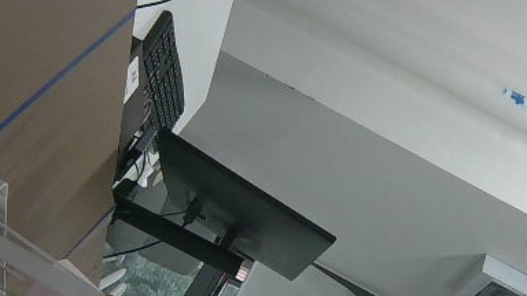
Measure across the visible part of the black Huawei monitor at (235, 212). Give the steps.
Actual size ≈ 31.3 cm
Endpoints: (160, 164), (312, 261)
Apparent size = sqrt((312 - 160)^2 + (261 - 164)^2) = 180 px
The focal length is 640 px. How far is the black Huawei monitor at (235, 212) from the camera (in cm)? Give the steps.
Depth = focal length * actual size / apparent size = 640 * 31.3 / 180 = 111.3 cm
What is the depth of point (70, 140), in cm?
75.2
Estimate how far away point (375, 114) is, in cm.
241.6
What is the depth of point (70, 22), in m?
0.607
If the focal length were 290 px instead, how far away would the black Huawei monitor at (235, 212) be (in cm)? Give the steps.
Depth = focal length * actual size / apparent size = 290 * 31.3 / 180 = 50.4 cm
